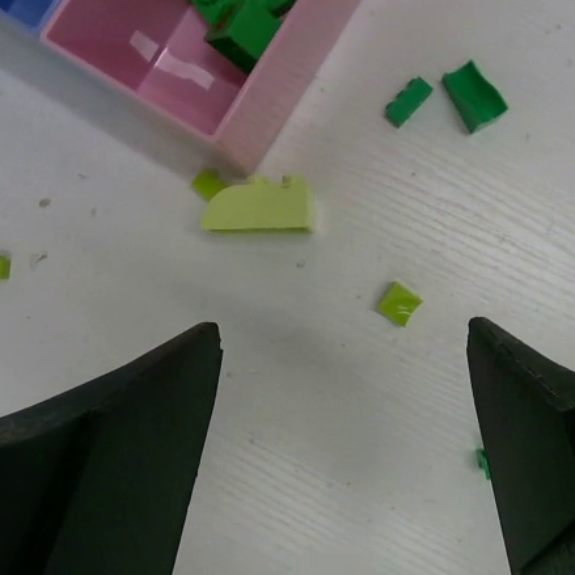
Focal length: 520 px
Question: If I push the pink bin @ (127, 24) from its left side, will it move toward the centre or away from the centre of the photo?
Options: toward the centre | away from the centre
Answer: toward the centre

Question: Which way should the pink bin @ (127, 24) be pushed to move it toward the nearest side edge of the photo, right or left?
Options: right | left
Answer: left

